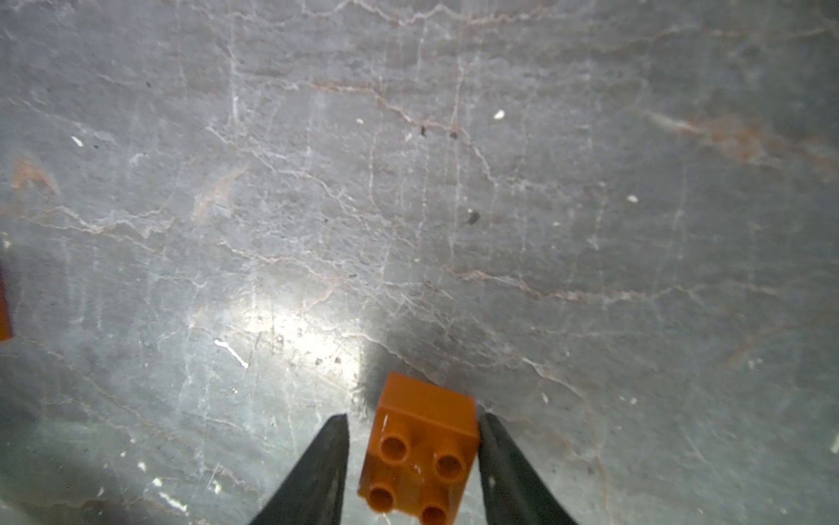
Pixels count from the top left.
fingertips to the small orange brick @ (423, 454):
0.01 metres
